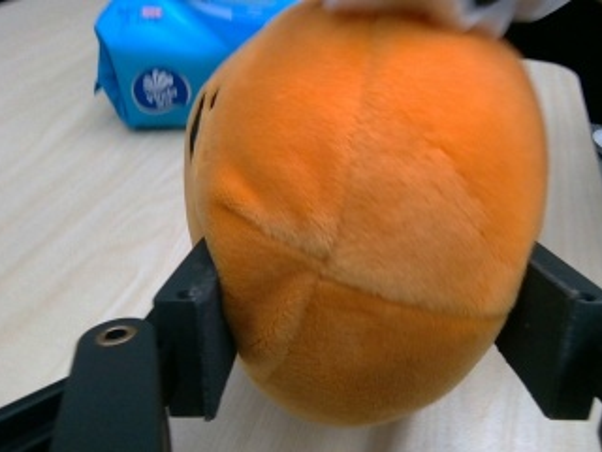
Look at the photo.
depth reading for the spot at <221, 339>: 8 centimetres.
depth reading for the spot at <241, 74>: 7 centimetres.
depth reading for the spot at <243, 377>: 16 centimetres.
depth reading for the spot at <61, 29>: 42 centimetres.
